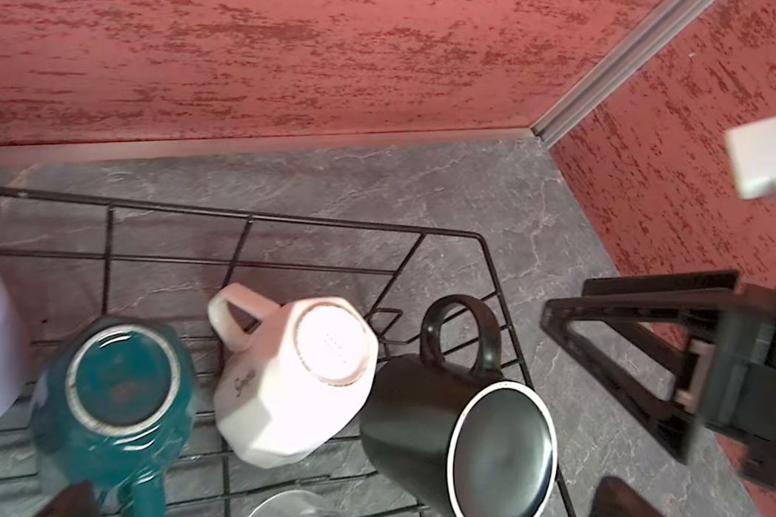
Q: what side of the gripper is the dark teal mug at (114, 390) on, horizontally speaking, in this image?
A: Left.
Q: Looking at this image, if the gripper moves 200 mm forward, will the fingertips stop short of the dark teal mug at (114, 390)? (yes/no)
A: No.
